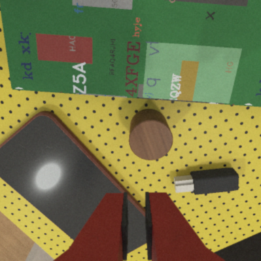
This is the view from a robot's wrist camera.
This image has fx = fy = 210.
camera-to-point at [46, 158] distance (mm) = 171
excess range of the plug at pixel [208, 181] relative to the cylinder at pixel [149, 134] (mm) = 30
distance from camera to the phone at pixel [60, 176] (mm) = 177
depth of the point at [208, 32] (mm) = 123
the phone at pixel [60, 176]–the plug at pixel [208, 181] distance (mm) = 122
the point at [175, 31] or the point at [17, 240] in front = point at [175, 31]
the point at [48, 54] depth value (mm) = 130
